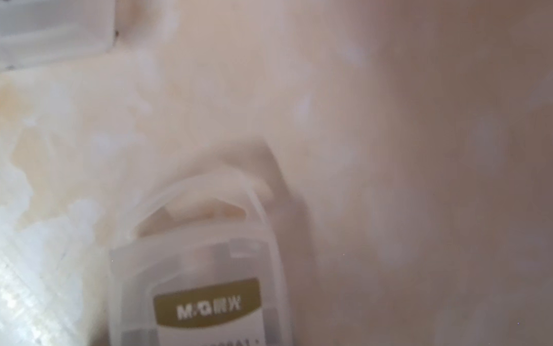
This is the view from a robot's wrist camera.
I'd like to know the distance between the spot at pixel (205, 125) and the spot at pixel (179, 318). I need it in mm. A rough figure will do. Estimated: 46 mm.
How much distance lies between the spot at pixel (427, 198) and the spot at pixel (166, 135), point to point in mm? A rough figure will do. My estimate is 76 mm.
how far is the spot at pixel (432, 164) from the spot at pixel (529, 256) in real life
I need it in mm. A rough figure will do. 42 mm
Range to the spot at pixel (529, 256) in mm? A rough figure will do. It's about 122 mm away.
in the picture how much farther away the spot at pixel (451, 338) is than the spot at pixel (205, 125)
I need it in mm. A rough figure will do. It's 29 mm deeper.
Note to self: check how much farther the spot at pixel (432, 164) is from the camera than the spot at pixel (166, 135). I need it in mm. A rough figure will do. The spot at pixel (432, 164) sits 23 mm further back.
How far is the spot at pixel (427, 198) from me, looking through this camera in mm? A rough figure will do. Its depth is about 111 mm.
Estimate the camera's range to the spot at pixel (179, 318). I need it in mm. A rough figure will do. Maybe 78 mm.
